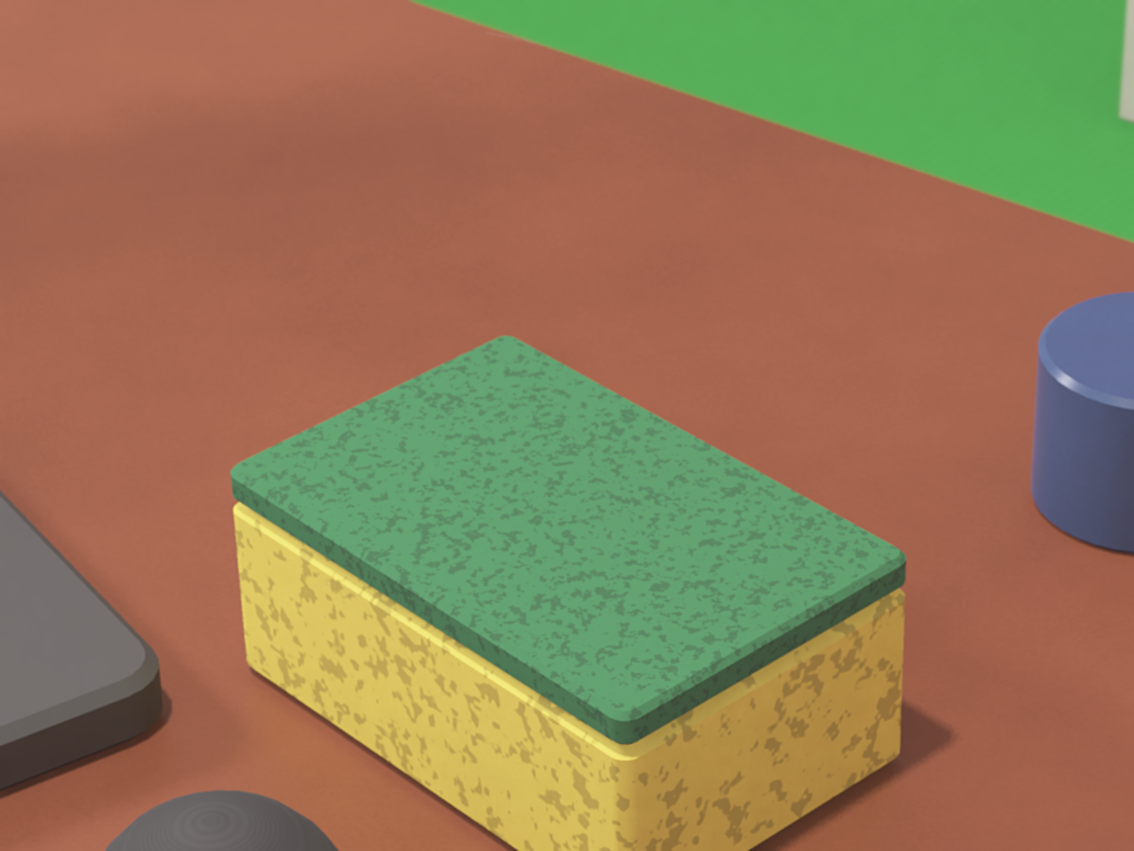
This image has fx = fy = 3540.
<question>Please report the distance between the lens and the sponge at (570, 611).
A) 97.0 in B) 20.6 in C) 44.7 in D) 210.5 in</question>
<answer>B</answer>
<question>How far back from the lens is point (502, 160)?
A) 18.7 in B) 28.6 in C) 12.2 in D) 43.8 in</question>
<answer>B</answer>
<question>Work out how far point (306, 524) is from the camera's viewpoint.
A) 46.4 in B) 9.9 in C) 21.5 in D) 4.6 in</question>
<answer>C</answer>
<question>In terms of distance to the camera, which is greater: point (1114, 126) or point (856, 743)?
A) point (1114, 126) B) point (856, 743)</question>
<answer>A</answer>
